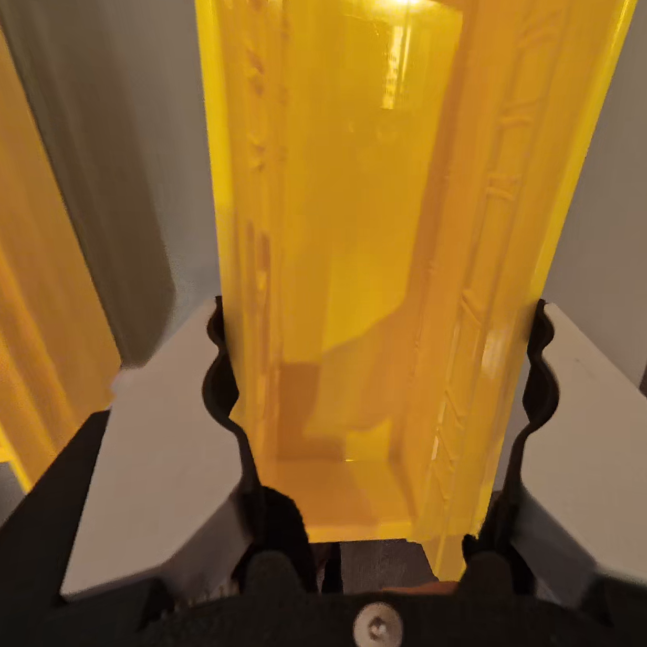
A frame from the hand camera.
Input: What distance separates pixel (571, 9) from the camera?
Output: about 11.6 centimeters
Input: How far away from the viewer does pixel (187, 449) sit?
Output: about 8.1 centimeters
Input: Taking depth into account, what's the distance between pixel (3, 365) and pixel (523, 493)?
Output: about 27.0 centimeters
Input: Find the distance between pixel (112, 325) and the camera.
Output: about 38.6 centimeters
